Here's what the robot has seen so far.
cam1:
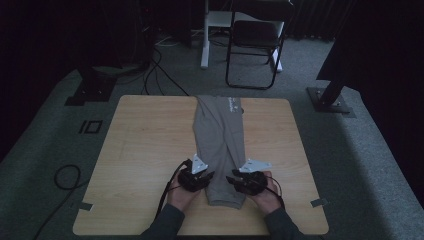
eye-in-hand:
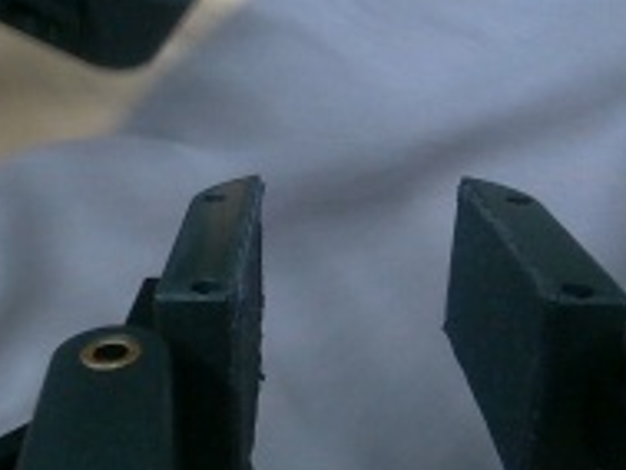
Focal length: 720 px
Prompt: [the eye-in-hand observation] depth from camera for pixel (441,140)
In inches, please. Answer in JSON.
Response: {"value_in": 7.3}

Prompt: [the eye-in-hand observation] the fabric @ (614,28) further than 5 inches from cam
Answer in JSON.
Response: {"value": true}

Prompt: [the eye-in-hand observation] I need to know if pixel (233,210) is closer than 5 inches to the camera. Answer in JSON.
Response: {"value": true}

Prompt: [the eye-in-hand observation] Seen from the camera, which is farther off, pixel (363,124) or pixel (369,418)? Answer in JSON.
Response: {"value": "pixel (363,124)"}

